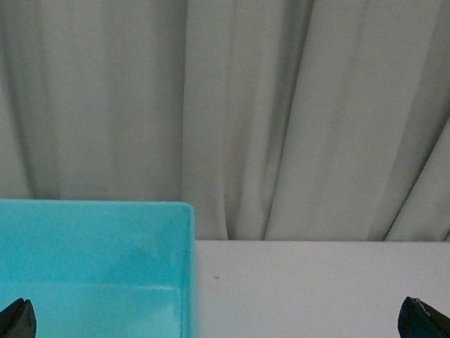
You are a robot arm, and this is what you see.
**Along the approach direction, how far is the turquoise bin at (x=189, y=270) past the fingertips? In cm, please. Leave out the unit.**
22.4

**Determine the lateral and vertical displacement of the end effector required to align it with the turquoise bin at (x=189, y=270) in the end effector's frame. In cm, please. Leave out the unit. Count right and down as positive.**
(0.8, 16.5)

